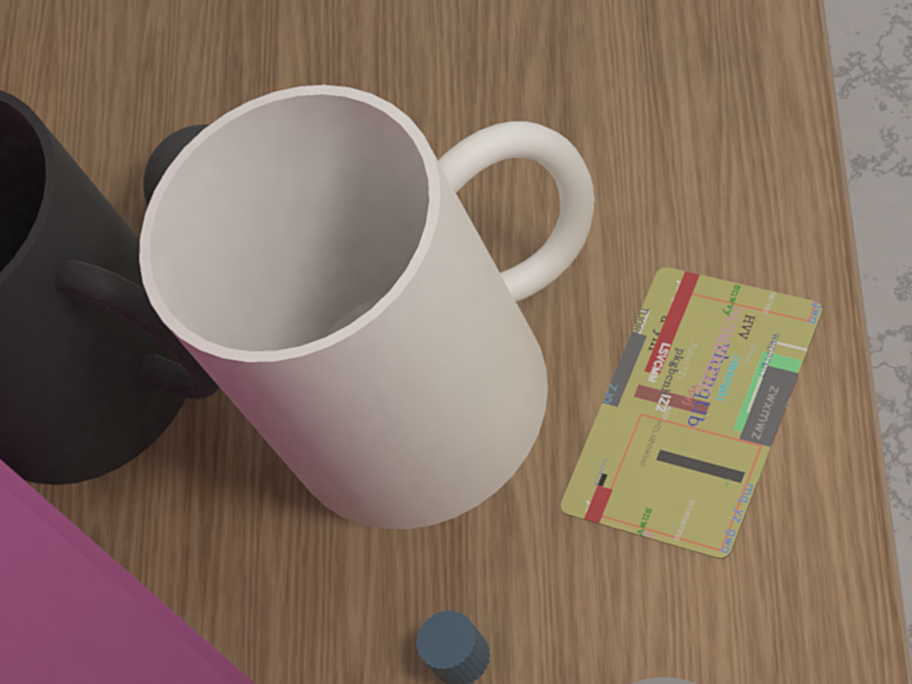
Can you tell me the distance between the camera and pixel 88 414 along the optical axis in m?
0.650

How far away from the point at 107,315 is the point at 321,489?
83mm

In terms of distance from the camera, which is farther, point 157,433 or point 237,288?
point 157,433

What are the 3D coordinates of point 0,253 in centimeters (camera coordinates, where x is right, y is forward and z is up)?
(-15.1, 70.0, 3.0)

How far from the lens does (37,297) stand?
60.4cm

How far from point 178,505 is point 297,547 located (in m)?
0.045

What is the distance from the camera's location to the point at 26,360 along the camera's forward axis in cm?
61.7

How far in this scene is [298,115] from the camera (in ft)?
1.934

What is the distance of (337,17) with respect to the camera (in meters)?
0.740

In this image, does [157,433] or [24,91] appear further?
[24,91]

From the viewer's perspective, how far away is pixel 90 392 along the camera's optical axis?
25.35 inches

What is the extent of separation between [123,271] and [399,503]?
111 millimetres

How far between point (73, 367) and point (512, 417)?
0.434ft

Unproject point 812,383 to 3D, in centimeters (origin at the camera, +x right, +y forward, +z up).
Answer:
(10.5, 62.1, -1.2)

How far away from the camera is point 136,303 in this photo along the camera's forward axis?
598 mm

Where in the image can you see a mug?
(319, 256)

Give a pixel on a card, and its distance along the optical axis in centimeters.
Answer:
(693,411), 62.7 centimeters

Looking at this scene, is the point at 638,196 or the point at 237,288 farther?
the point at 638,196

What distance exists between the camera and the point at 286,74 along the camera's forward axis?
0.734m
